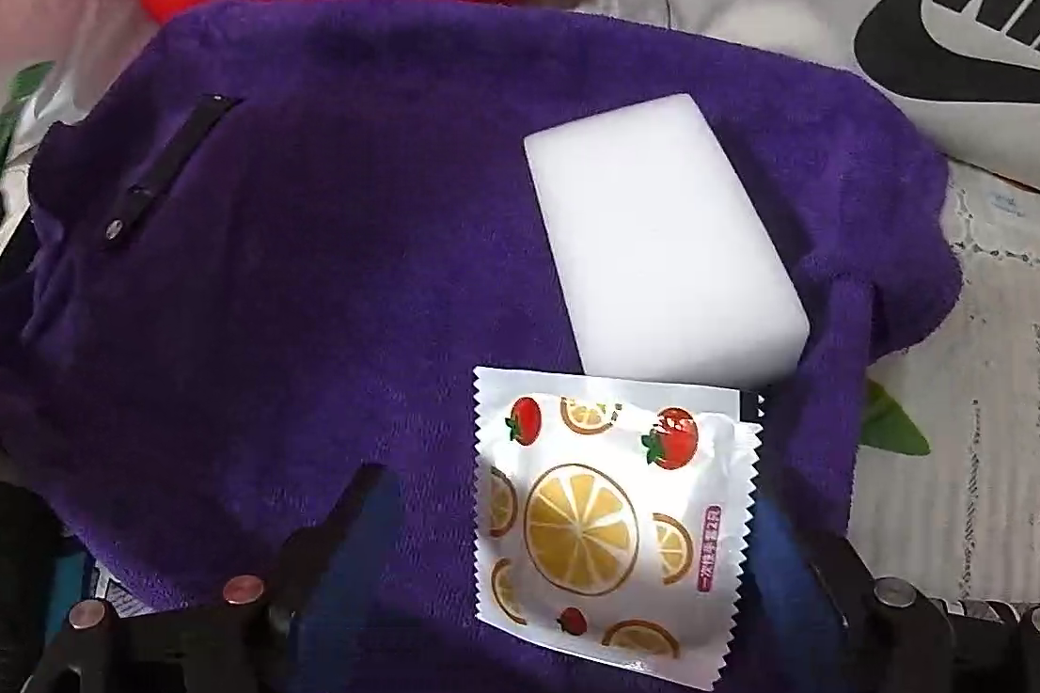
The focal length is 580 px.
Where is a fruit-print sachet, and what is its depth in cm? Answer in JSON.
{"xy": [616, 492], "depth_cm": 11.4}
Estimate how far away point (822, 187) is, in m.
0.143
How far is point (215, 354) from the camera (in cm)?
16.9
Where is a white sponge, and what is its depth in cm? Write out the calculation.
Location: (679, 289)
Edges: (561, 283), (764, 227)
Size in the image = √((764 - 561)² + (283 - 227)²) = 211 px
True size ≈ 4.9 cm
Distance from the camera = focal length × true size / size in the image = 580 × 4.9 / 211 = 13.5 cm
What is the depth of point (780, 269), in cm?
12.3
